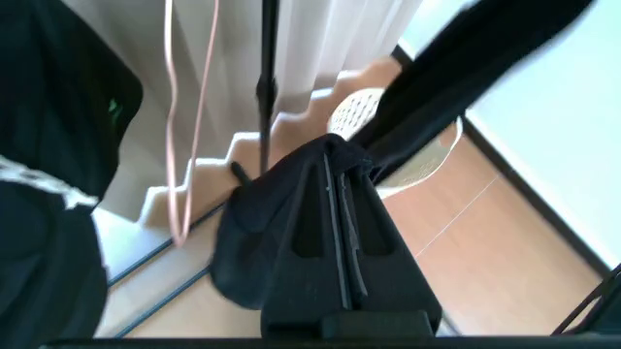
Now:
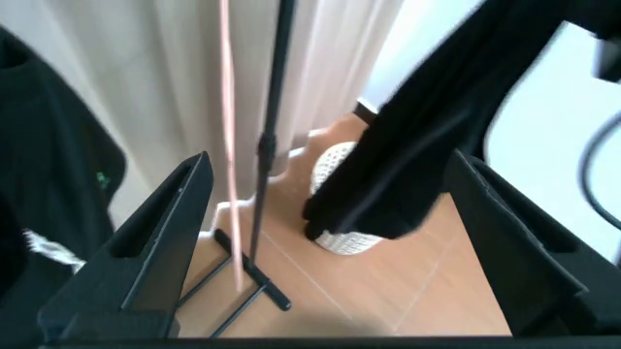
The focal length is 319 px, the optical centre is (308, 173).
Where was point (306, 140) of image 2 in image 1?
[334, 80]
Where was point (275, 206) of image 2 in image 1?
[291, 144]
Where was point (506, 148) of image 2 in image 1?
[549, 117]
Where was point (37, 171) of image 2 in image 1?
[20, 97]
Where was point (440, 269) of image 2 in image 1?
[448, 231]
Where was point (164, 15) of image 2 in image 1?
out of view
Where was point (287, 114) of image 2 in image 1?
[311, 53]
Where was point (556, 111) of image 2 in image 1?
out of view
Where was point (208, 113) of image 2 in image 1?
[223, 45]
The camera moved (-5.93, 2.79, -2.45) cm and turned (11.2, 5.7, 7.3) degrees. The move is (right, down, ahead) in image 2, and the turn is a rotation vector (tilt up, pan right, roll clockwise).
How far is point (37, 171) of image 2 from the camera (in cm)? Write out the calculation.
Same point in image 1: (20, 97)
Lens distortion: small
With the camera's turn undone = (20, 97) rotated by (-11.2, -5.7, -7.3) degrees = (-42, 198)
Parallax in x = -42 − 37 = -79 px
Pixels from centre = -42 − 308 = -350 px
Depth = (focal length × move right − pixels from centre × move ahead) / parallax = (319 × (-5.93) − (-350) × (-2.45)) / (-79) = (-1891.67 − 857.5) / (-79) = -2749.17 / (-79) = 34.8 cm
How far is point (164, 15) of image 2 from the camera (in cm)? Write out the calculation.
Same point in image 1: out of view, so can't triangulate
Depth by eye ≈ 49.8 cm
